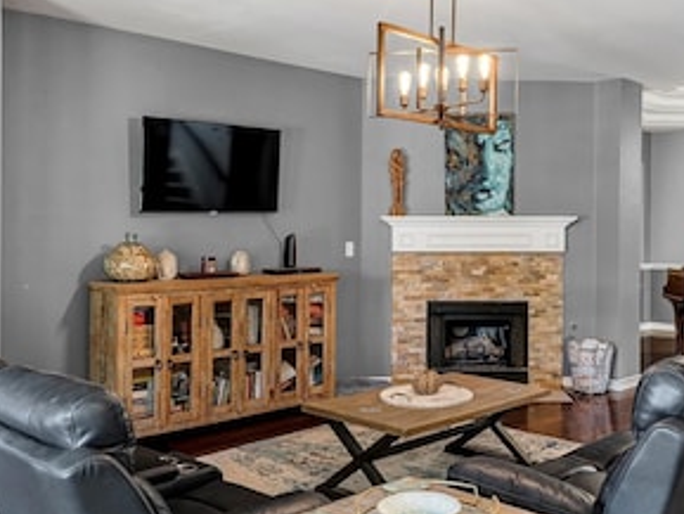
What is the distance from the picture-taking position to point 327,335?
5928 millimetres

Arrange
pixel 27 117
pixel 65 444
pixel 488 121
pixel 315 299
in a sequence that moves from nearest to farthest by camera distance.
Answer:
pixel 65 444
pixel 488 121
pixel 27 117
pixel 315 299

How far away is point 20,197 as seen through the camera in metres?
5.01

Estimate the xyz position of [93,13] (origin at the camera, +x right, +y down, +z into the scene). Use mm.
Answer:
(-1457, -1458, 4939)

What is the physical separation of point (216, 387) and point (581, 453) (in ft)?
9.28

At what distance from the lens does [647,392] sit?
2.26 meters

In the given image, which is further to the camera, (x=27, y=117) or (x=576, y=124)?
(x=576, y=124)

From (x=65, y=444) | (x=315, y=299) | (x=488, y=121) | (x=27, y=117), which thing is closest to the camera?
(x=65, y=444)

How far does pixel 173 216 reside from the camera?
5665 millimetres

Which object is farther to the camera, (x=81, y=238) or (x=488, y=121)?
(x=81, y=238)

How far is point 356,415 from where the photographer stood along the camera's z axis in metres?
3.88

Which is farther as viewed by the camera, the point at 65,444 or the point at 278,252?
the point at 278,252

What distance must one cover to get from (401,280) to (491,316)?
2.57 ft

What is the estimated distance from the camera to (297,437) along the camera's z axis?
5.20 metres

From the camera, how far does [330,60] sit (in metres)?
6.08

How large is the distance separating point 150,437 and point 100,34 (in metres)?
2.56

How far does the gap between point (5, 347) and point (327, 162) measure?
275 centimetres

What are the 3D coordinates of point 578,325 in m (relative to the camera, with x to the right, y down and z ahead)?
(1.99, 0.58, 6.48)

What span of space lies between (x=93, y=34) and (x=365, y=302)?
2965mm

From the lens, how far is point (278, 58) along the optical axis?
6.07 meters

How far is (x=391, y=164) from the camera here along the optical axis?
261 inches

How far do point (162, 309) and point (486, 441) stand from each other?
2.16 meters

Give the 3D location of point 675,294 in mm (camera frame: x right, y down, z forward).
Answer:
(3395, 388, 7727)
